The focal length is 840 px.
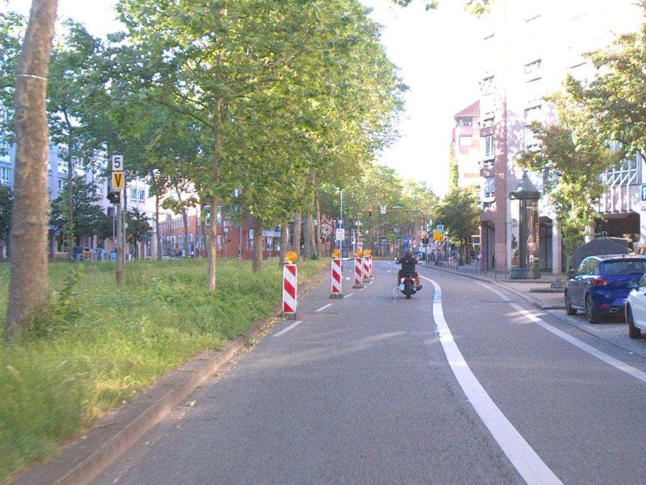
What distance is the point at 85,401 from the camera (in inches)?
268

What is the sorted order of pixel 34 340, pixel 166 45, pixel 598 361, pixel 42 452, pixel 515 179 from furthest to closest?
pixel 515 179 > pixel 166 45 > pixel 598 361 > pixel 34 340 > pixel 42 452

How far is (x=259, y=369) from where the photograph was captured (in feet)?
34.8

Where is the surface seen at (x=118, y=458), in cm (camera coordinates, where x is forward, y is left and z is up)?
(612, 147, -148)

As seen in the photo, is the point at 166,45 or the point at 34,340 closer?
the point at 34,340

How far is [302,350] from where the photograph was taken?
1284cm

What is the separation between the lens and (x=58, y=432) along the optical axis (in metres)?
5.98

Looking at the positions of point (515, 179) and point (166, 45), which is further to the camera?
point (515, 179)

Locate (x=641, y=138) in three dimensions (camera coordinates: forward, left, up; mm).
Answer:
(22957, -8970, 2799)

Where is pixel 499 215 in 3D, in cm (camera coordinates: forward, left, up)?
(5541, -1183, 171)

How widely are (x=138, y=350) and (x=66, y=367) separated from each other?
156cm

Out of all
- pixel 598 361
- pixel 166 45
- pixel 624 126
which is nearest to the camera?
pixel 598 361

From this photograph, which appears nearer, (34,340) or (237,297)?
(34,340)

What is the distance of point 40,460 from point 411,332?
35.6 feet

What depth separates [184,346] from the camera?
10.7 metres

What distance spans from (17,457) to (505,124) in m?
52.0

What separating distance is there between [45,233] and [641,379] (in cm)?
709

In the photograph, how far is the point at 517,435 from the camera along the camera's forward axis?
6.89 m

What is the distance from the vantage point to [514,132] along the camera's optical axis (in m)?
53.8

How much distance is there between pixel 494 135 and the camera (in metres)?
56.2

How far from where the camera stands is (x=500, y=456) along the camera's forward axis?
621cm

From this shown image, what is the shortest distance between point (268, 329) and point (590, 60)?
495 inches

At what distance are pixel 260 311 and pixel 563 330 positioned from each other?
6.10 metres
